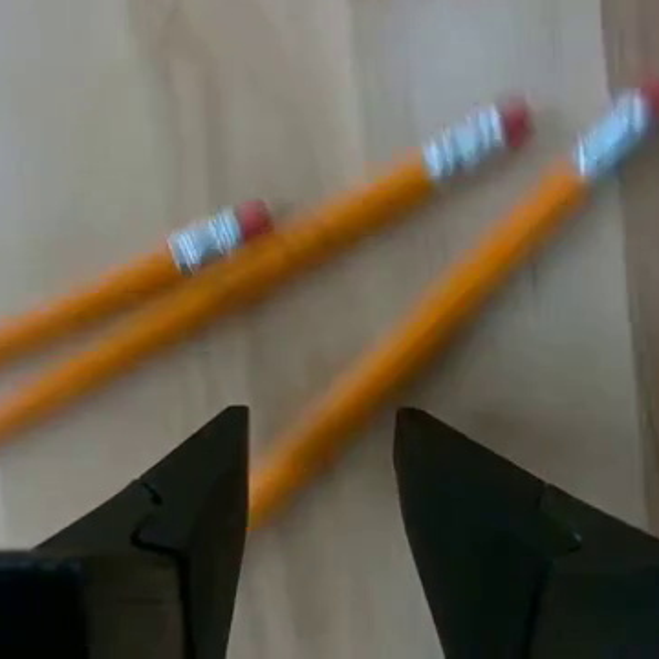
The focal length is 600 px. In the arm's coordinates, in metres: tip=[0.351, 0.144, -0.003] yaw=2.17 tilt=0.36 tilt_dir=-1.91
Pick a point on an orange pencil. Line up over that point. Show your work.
Orange pencil: pixel (317, 438)
Spot straight below the gripper: (339, 427)
Error right in the picture: about -0.004 m
Error up in the picture: about -0.002 m
Picture right, in the arm's axes = (cos(yaw), sin(yaw)) = (cos(2.17), sin(2.17)) = (-0.564, 0.826)
Picture up, in the arm's axes = (-sin(yaw), cos(yaw)) = (-0.826, -0.564)
Move = error right * picture right + error up * picture up = -0.004 * (-0.564, 0.826) + (-0.002) * (-0.826, -0.564) = (0.004, -0.002) m
Goal = tip + move = (0.351, 0.144) + (0.004, -0.002) = (0.355, 0.142) m
Length of the move = sqrt(0.004^2 + (-0.002)^2) = 0.004 m
Lined up before the move (within 0.02 m)? 0.004 < 0.02, so yes
